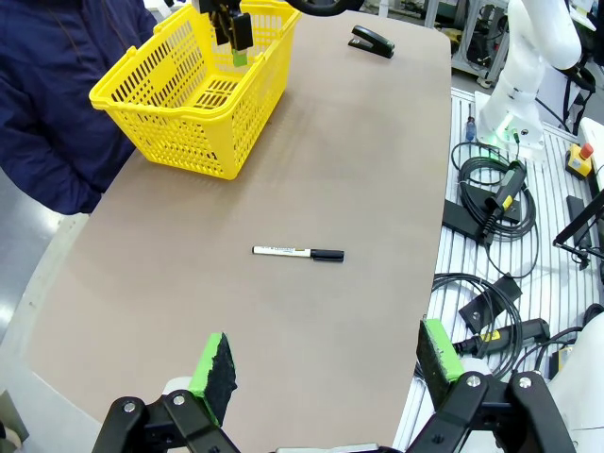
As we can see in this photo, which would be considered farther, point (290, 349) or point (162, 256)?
point (162, 256)

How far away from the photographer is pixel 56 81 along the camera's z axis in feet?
1.64

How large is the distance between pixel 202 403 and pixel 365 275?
418 mm

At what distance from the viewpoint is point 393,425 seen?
38.7 cm

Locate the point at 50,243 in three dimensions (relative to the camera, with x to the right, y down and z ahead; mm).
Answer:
(-1381, 81, 1537)

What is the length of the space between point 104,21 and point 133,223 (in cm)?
44.0

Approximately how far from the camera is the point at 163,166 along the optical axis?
0.60 metres

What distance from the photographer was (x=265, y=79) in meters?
0.52

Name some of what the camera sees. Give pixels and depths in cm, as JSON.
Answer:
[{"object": "slatted white platform", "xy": [455, 254], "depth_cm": 66.7}, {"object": "tabletop", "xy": [330, 170], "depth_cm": 59.1}]

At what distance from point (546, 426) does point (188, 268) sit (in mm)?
501

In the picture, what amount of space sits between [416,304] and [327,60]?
1.974 feet

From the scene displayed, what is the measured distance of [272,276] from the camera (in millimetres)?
496

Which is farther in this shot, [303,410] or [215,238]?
[215,238]

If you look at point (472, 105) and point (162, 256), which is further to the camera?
point (472, 105)

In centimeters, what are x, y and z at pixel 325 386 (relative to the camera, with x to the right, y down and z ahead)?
(3.3, 20.7, 41.8)

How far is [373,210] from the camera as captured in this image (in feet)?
1.80

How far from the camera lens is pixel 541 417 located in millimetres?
67

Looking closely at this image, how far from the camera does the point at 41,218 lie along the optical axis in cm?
162.3
